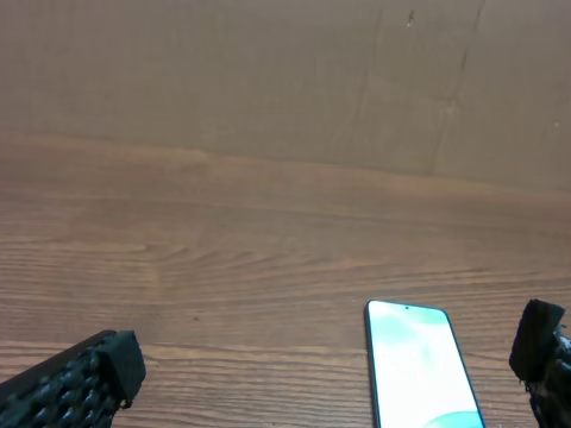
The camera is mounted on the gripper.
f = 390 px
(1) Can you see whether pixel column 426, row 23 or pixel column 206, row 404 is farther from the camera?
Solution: The farther one is pixel column 426, row 23.
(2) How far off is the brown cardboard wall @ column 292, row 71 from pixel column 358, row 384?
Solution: Around 43.4 cm.
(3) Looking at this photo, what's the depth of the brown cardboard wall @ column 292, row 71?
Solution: Depth: 55.8 cm.
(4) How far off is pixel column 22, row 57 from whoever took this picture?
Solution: The depth is 53.9 cm.
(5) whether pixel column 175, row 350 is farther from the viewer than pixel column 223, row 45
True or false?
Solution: false
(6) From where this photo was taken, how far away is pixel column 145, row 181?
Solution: About 50.4 cm from the camera.
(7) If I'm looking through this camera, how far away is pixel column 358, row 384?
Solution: Depth: 28.0 cm.
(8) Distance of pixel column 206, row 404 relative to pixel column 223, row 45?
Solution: Best guess: 45.6 cm.
